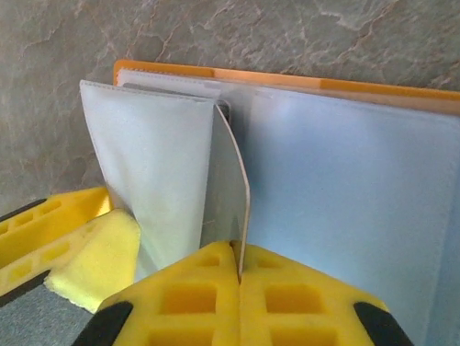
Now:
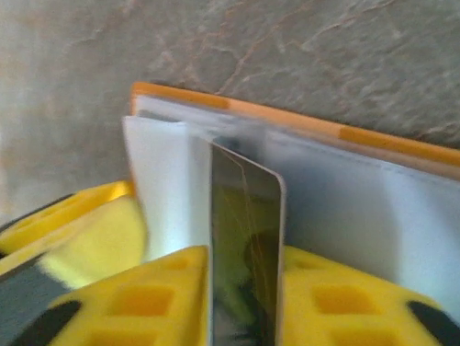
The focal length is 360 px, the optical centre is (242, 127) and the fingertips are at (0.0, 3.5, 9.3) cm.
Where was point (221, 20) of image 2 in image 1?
[151, 13]
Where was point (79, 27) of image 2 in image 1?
[35, 30]
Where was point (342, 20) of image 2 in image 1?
[227, 5]
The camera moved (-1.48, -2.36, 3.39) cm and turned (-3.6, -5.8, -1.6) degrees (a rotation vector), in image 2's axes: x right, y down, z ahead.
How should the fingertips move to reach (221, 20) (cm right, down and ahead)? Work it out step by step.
Match in image 1: (151, 13)
Lens distortion: small
Corrected for the turn = (151, 13) rotated by (3.6, 5.8, 1.6) degrees = (191, -12)
Shift in y = -12 − 20 = -32 px
Pixels from centre = -12 − 127 = -139 px
Depth = (focal length × move down − pixels from centre × move ahead) / shift = (360 × (-2.36) − (-139) × 3.39) / (-32) = (-849.6 − (-471.21)) / (-32) = -378.39 / (-32) = 11.8 cm
Right of the camera = (x − centre x) × depth / focal length = (221 − 242) × 11.8 / 360 = -0.7 cm
Down from the camera = (y − centre y) × depth / focal length = (20 − 127) × 11.8 / 360 = -3.5 cm
Offset = (right, down, depth) − fingertips = (-0.7, -3.5, 11.8) − (0.0, 3.5, 9.3) = (-0.7, -7.0, 2.5) cm
Between the fingers? no
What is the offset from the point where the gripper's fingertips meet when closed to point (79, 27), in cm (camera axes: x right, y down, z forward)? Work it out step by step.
Match in image 1: (35, 30)
Lens distortion: small
Corrected for the turn = (35, 30) rotated by (3.6, 5.8, 1.6) degrees = (81, 6)
Shift in y = 6 − 27 = -21 px
Pixels from centre = 6 − 127 = -121 px
Depth = (focal length × move down − pixels from centre × move ahead) / shift = (360 × (-2.36) − (-121) × 3.39) / (-21) = (-849.6 − (-410.19)) / (-21) = -439.41 / (-21) = 20.9 cm
Right of the camera = (x − centre x) × depth / focal length = (79 − 242) × 20.9 / 360 = -9.5 cm
Down from the camera = (y − centre y) × depth / focal length = (27 − 127) × 20.9 / 360 = -5.8 cm
Offset = (right, down, depth) − fingertips = (-9.5, -5.8, 20.9) − (0.0, 3.5, 9.3) = (-9.5, -9.3, 11.6) cm
Between the fingers? no
